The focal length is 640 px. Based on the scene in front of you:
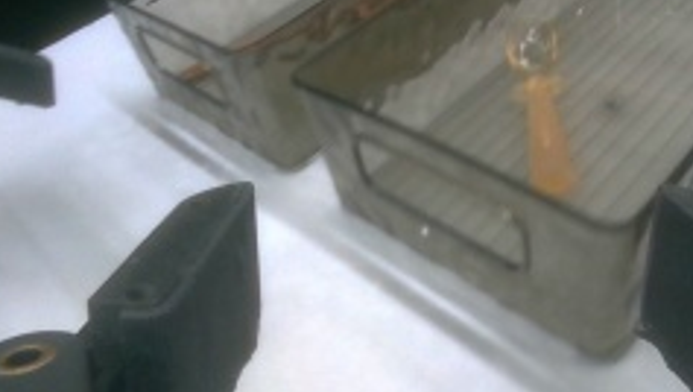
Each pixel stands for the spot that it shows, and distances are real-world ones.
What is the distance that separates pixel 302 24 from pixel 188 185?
0.371 feet

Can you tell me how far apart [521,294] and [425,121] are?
0.436 ft

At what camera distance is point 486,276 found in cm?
24.4

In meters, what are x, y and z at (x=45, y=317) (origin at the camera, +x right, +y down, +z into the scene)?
(-0.141, 0.057, 0.310)

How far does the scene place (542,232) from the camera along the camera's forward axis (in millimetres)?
196

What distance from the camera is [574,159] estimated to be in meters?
0.295

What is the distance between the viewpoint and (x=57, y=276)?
1.079 feet

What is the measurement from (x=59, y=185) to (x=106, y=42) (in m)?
0.163

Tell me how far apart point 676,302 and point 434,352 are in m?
0.165

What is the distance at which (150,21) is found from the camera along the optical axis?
1.125 feet

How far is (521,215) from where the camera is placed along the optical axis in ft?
0.651

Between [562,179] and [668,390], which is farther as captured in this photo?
[562,179]

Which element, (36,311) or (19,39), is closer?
(36,311)

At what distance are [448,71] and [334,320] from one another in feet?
0.488

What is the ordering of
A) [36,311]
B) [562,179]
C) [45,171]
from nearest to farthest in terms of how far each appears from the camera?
[562,179] → [36,311] → [45,171]

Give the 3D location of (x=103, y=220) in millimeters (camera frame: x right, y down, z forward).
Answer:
(-129, 13, 351)

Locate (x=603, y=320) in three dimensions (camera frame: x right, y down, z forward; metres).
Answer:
(0.085, 0.041, 0.204)

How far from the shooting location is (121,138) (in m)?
0.403

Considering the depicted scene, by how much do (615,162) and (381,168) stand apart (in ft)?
0.365

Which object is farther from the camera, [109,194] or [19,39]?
[19,39]

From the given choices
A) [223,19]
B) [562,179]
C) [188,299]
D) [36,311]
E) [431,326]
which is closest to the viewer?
[188,299]

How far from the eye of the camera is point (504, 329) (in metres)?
0.245

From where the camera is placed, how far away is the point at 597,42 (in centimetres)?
35.3
